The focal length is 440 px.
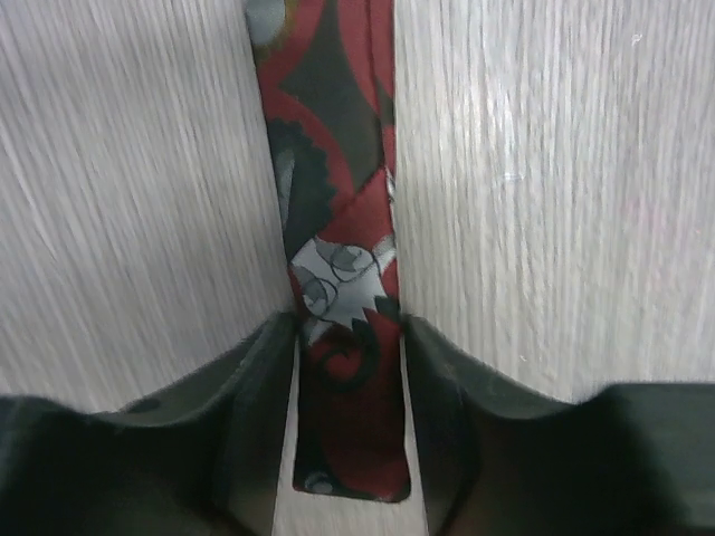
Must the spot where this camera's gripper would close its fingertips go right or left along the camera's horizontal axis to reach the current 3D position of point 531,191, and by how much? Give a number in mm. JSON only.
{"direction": "right", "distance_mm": 58}

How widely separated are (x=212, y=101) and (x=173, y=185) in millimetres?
29

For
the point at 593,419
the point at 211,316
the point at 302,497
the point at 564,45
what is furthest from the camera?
the point at 302,497

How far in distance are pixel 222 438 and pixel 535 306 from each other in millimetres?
122

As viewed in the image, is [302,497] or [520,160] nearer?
[520,160]

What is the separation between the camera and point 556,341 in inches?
6.18

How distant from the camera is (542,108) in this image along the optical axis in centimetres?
13.1

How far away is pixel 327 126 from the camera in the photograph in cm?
11.8

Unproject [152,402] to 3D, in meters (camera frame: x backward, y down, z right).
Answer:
(-0.075, 0.023, -0.035)

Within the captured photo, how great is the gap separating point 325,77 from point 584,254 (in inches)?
3.97

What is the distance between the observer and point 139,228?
0.14 m

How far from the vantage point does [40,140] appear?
5.14 inches

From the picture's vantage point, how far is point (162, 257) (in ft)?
0.47

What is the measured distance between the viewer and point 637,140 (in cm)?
13.4

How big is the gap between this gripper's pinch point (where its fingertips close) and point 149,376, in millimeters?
76

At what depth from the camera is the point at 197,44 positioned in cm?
12.3

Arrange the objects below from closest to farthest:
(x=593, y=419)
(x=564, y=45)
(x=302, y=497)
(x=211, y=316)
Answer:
(x=593, y=419) → (x=564, y=45) → (x=211, y=316) → (x=302, y=497)

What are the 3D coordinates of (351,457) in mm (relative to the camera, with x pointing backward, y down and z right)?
(-136, 58, -2)

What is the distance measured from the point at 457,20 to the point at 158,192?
4.04 inches

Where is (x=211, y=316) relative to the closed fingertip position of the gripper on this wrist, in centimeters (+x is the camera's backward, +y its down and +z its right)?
(-0.2, -0.2, -4.7)

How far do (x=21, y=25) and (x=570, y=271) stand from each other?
0.594ft

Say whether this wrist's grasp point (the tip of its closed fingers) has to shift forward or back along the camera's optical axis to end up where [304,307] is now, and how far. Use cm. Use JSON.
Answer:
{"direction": "back", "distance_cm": 1.8}

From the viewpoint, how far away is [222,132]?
131 millimetres

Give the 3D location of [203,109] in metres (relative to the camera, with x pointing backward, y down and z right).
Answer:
(-0.129, -0.047, -0.046)

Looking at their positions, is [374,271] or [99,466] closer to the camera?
[99,466]

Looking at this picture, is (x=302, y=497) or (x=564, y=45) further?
(x=302, y=497)

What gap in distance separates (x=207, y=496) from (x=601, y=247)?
5.45 inches
